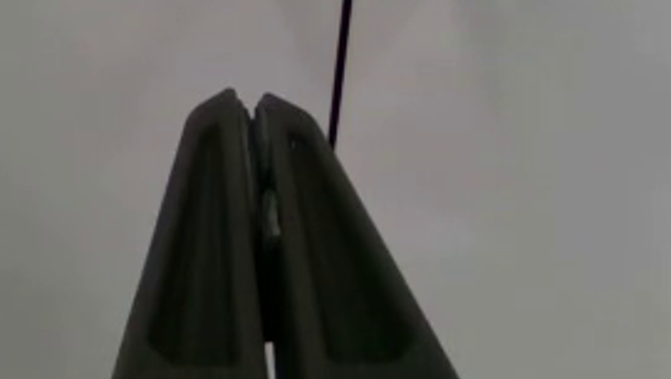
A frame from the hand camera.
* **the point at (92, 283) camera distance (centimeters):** 52.7
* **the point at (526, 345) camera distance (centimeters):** 52.4
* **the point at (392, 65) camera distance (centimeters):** 39.0
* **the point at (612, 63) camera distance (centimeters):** 38.1
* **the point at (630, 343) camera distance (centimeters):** 51.2
